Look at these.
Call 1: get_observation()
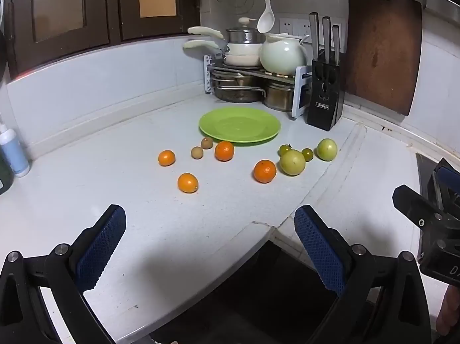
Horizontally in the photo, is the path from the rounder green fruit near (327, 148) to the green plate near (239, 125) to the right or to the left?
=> Left
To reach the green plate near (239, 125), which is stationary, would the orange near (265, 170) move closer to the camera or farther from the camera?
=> Farther
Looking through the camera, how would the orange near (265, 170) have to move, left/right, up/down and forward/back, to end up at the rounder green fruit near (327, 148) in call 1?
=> Right 15.9 cm, up 4.0 cm, forward 4.2 cm
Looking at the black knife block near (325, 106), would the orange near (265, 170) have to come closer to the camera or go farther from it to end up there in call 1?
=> Farther
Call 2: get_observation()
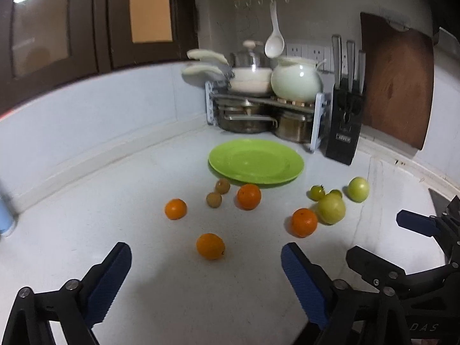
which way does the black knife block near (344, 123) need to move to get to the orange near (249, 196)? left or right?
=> Left
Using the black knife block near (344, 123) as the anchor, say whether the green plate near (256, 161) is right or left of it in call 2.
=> Left
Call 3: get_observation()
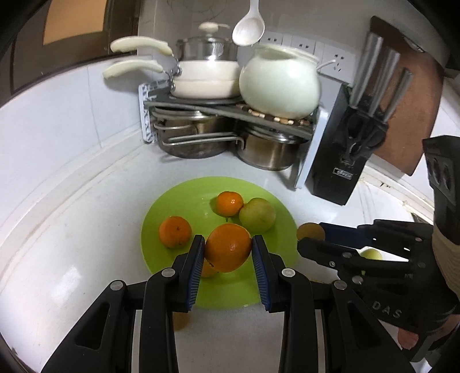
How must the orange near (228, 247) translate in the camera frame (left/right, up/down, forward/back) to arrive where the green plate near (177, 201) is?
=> Left 8.0 cm, up 2.3 cm, forward 16.7 cm
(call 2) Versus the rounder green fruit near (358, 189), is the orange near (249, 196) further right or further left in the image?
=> Left
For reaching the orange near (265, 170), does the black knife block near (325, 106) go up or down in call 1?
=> Down
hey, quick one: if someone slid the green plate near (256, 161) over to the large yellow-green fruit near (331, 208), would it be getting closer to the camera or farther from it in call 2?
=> Closer
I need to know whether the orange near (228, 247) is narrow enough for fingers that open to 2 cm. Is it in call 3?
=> Nope
